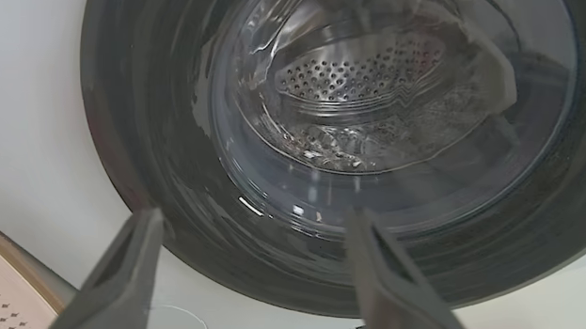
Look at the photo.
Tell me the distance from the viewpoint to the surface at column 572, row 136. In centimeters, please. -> 42.5 centimeters from the camera.
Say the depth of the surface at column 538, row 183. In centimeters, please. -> I'd say 46.0 centimeters.
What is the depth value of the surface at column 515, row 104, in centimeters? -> Depth: 43.0 centimeters.
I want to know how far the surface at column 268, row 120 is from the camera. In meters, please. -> 0.453 meters from the camera.
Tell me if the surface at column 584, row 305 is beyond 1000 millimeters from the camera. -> yes
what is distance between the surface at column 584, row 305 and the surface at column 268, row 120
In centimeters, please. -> The distance is about 158.6 centimeters.
